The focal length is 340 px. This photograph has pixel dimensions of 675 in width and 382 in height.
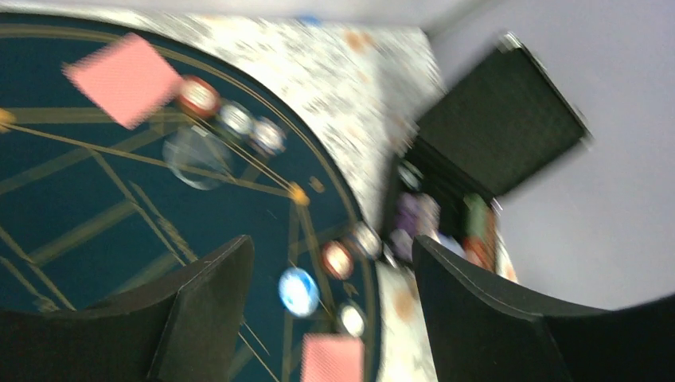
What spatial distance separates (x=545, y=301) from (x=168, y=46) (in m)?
0.430

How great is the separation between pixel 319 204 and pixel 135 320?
40.2 centimetres

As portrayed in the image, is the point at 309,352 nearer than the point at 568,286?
Yes

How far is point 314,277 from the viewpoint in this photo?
43.1cm

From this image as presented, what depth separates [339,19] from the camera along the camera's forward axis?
1.886 ft

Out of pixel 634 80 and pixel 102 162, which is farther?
pixel 634 80

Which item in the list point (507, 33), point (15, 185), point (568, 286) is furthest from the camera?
point (568, 286)

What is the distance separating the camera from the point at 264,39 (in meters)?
0.474

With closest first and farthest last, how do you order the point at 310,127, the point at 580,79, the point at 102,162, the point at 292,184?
the point at 102,162 < the point at 292,184 < the point at 310,127 < the point at 580,79

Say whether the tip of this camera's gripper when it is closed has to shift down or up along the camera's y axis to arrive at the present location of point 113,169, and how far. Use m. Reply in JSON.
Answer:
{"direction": "up", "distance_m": 0.042}

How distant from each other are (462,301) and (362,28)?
0.629 m

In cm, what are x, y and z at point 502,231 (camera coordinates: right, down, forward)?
(39.1, 8.9, 81.4)

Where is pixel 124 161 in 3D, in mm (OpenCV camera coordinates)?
(-207, -32, 327)

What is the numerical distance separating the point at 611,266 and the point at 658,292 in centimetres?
8.3

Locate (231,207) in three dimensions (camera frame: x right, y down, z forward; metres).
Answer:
(-0.121, 0.014, 0.383)

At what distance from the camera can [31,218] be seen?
0.901ft

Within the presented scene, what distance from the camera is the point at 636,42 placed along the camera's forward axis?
0.576m

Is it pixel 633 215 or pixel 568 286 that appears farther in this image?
pixel 568 286

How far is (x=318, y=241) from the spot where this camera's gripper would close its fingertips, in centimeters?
30.3

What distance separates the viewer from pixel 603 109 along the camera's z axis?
0.634m

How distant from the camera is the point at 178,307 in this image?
0.253 feet

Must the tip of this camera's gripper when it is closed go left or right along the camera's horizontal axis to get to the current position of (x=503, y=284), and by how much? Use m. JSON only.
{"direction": "right", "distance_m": 0.045}

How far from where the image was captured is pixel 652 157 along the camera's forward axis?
1.994 feet

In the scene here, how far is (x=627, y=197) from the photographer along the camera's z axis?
2.135 ft

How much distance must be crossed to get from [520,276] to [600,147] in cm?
33.6

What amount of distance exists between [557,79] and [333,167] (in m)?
0.509

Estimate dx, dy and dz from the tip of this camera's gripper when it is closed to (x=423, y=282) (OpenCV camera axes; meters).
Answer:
(0.034, 0.014, -0.021)
